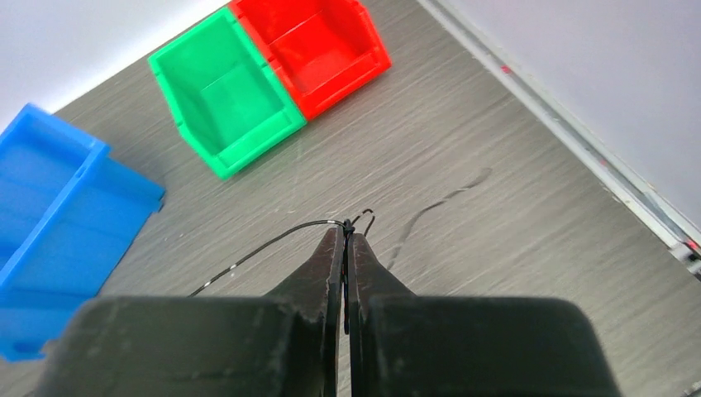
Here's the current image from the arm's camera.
How far off is the blue bin located at [78, 203] from the green bin located at [235, 111], in inches? 8.2 inches
gripper aperture needed for the green bin located at [235, 111], in inches? 4.7 inches
Let me know the depth of the green bin located at [235, 111]. Report lengths in inches. 18.8 inches
From this vantage point, how far off is the blue bin located at [78, 203], in inches? 14.3 inches
